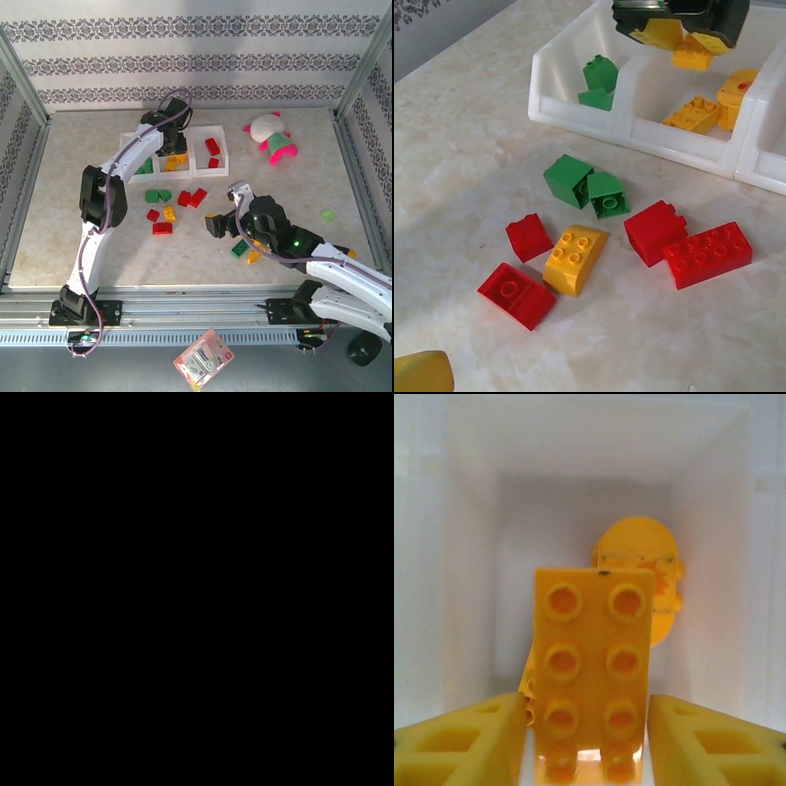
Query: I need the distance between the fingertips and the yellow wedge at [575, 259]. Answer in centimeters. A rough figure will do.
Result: Around 22 cm.
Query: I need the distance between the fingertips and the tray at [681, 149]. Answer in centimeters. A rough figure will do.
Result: Around 27 cm.
